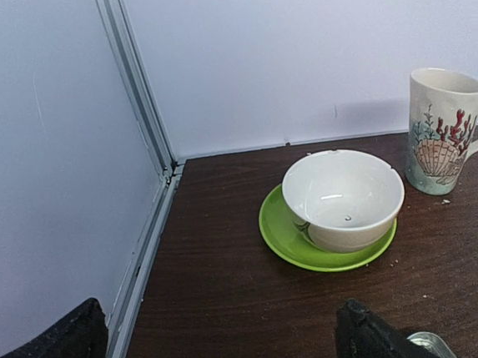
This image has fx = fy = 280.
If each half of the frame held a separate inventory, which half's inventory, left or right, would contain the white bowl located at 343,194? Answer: right
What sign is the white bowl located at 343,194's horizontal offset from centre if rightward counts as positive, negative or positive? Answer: positive
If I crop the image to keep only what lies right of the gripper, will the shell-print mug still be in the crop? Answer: yes
